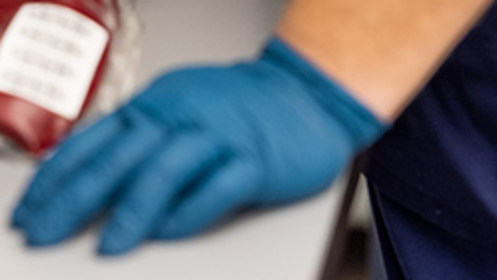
The z-distance from the camera to the blue nitrile glove at (200, 153) is 83.4 cm.
